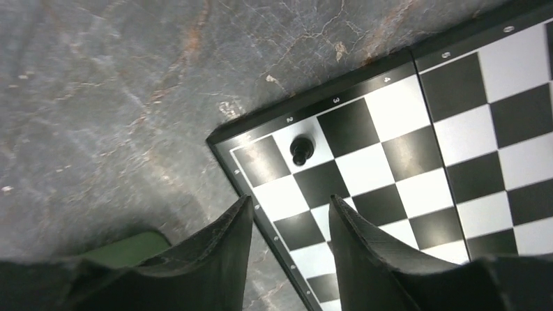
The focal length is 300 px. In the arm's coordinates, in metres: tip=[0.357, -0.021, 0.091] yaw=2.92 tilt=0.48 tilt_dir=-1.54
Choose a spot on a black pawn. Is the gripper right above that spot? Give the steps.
Black pawn: at (302, 146)
Going straight down, the gripper lands at: (298, 171)
Gap right in the image ≈ 0.002 m
Gap up in the image ≈ 0.011 m
Image right, in the arm's axes = (cos(yaw), sin(yaw)) = (cos(2.92), sin(2.92)) = (-0.976, 0.220)
Image up, in the arm's axes = (-sin(yaw), cos(yaw)) = (-0.220, -0.976)
Move = gap right · image right + gap up · image up = 0.002 · (-0.976, 0.220) + 0.011 · (-0.220, -0.976) = (-0.004, -0.010) m
Target = tip + move = (0.357, -0.021) + (-0.004, -0.010) = (0.353, -0.031) m
Length of the move = √((-0.004)² + (-0.010)²) = 0.011 m
Lined up (within 0.02 m)? 0.011 < 0.02, so yes
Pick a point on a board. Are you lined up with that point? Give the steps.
Board: at (438, 128)
Going straight down, the gripper lands at: (298, 171)
Gap right in the image ≈ 0.084 m
Gap up in the image ≈ 0.023 m
Image right, in the arm's axes = (cos(yaw), sin(yaw)) = (cos(2.92), sin(2.92)) = (-0.976, 0.220)
Image up, in the arm's axes = (-sin(yaw), cos(yaw)) = (-0.220, -0.976)
Move = gap right · image right + gap up · image up = 0.084 · (-0.976, 0.220) + 0.023 · (-0.220, -0.976) = (-0.087, -0.004) m
Target = tip + move = (0.357, -0.021) + (-0.087, -0.004) = (0.270, -0.025) m
Length of the move = √((-0.087)² + (-0.004)²) = 0.087 m
Lined up (within 0.02 m)? 0.087 ≥ 0.02, so no
